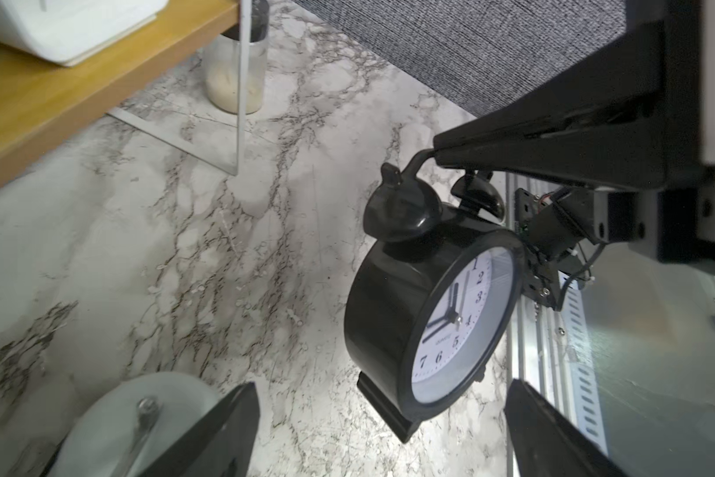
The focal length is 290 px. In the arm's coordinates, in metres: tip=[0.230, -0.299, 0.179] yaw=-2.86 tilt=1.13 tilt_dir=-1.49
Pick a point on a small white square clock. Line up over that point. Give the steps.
Small white square clock: pixel (57, 9)
Where the gripper would land: (292, 430)
Offset right in the picture ≈ -0.133 m
Offset up in the picture ≈ 0.111 m
Picture right, in the arm's axes = (cos(yaw), sin(yaw)) = (cos(-2.86), sin(-2.86)) = (-0.961, -0.278)
Picture up, in the arm's axes = (-sin(yaw), cos(yaw)) = (0.278, -0.961)
Move = offset right × picture right + offset up × picture up = -0.133 × (-0.961, -0.278) + 0.111 × (0.278, -0.961) = (0.159, -0.070) m
Target = tip + move = (0.230, -0.299) + (0.159, -0.070) = (0.389, -0.369) m
Length of the move = √(0.159² + (-0.070)²) = 0.174 m
Lined up before moving (within 0.02 m)? 0.174 ≥ 0.02, so no
